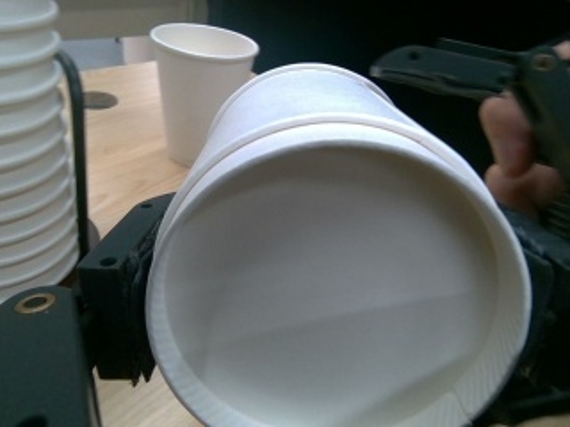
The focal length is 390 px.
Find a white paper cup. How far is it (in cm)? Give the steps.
Position in the image: (339, 287)
Edge pixels: (154, 263), (524, 267)
Apparent size = √((524 - 154)² + (267 - 263)²) = 370 px
Physical size ≈ 6.6 cm
Distance = focal length · physical size / apparent size = 390 · 6.6 / 370 = 7.0 cm
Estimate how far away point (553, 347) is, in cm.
7.5
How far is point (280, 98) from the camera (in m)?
0.080
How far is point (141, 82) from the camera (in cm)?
49.9
